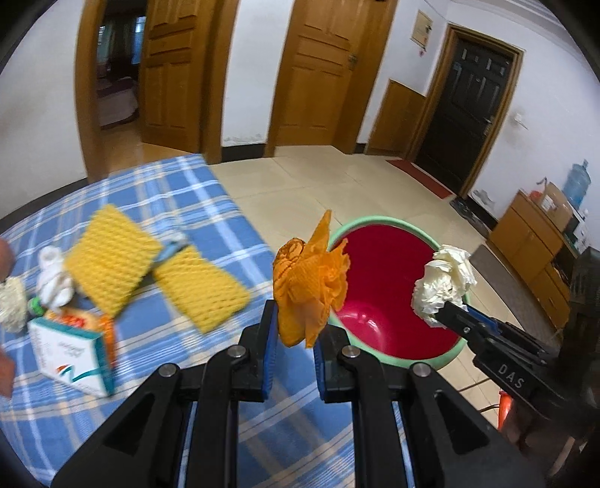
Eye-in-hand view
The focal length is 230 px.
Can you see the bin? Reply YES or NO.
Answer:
YES.
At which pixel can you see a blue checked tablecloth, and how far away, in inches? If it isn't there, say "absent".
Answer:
(210,195), 11.8 inches
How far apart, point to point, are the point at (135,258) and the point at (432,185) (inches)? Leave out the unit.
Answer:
104.5
